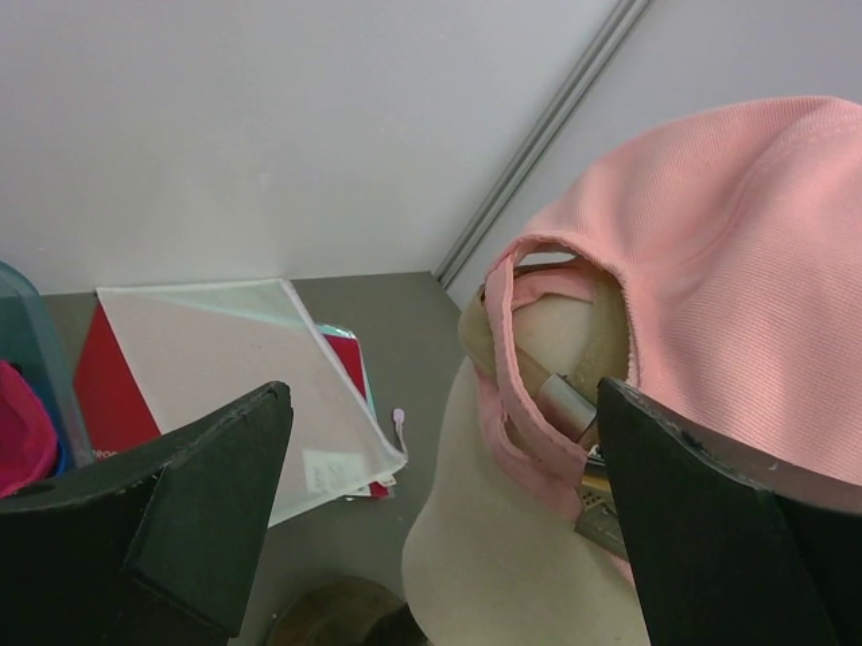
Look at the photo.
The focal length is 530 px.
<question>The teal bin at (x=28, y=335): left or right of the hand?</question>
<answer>left</answer>
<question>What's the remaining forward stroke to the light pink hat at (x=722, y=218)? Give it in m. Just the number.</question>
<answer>0.067</answer>
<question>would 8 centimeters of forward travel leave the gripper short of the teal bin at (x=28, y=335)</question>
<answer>Yes</answer>
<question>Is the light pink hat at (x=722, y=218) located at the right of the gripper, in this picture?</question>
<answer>Yes</answer>
